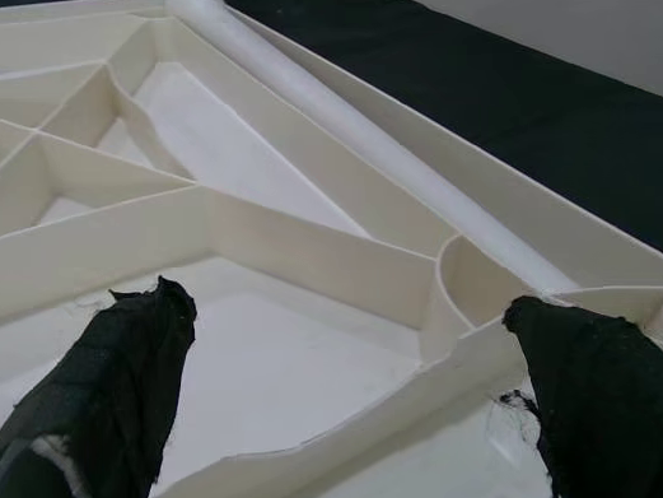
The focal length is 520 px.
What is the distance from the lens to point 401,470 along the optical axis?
0.149 metres

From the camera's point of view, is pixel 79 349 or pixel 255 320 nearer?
pixel 79 349

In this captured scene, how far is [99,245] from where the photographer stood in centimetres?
20.4

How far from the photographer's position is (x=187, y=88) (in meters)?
0.350

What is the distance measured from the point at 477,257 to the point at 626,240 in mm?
55

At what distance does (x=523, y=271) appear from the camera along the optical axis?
18.8 cm

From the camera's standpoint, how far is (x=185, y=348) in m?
0.102

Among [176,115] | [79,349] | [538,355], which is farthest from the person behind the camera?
[176,115]

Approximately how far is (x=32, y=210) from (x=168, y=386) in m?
0.186

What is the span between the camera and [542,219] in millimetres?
215

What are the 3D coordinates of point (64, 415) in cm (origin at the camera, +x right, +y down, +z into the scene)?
(-3.1, 1.9, 6.0)

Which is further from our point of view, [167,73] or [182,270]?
[167,73]

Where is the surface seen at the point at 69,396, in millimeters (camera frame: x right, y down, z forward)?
(-32, 18, 62)

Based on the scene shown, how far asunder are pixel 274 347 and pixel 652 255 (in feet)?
0.458

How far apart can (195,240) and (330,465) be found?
11.2 centimetres

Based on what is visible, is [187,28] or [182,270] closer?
[182,270]

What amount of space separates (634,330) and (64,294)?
190 mm

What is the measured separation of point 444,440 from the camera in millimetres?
157

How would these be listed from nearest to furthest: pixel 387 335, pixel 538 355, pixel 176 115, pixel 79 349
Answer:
1. pixel 79 349
2. pixel 538 355
3. pixel 387 335
4. pixel 176 115

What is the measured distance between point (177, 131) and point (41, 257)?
128mm

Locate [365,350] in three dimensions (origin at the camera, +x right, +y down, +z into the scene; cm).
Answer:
(1.2, 3.6, 18.6)

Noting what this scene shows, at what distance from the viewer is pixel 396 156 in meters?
0.247

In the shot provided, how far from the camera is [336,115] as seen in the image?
27.4 centimetres
